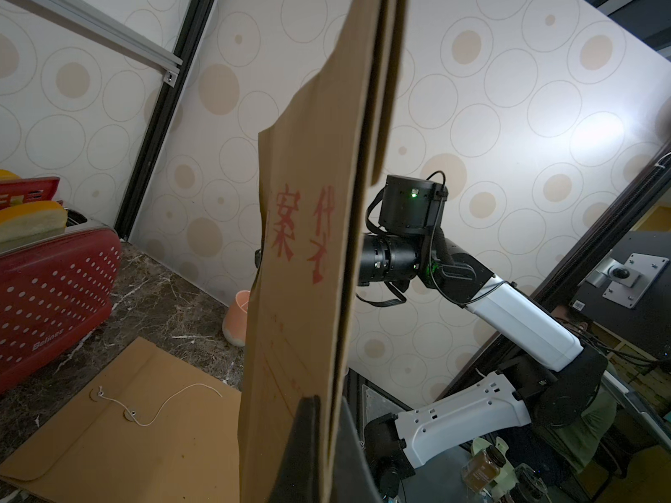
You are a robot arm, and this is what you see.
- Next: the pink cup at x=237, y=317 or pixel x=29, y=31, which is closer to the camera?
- pixel x=29, y=31
